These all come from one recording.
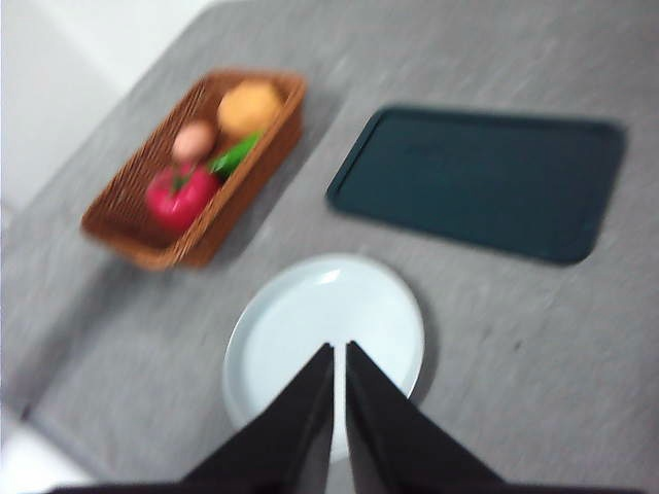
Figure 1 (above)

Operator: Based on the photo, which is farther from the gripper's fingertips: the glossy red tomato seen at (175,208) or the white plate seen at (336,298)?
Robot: glossy red tomato
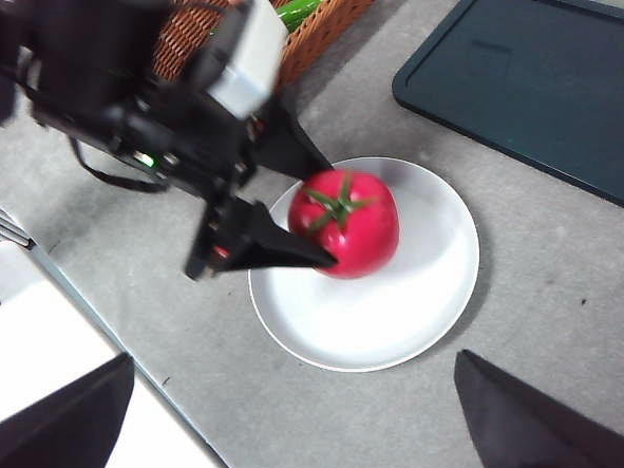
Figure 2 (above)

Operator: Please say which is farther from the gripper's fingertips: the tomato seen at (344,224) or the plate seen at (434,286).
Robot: plate
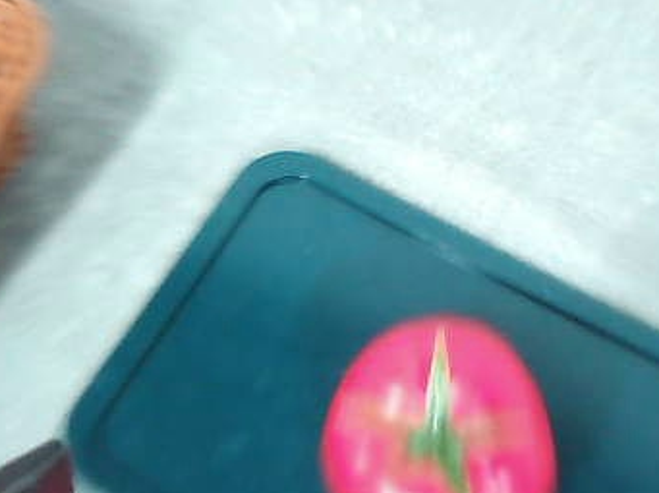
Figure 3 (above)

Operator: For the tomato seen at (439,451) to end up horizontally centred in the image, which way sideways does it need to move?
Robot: left
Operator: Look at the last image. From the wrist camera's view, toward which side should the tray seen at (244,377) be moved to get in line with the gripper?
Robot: right
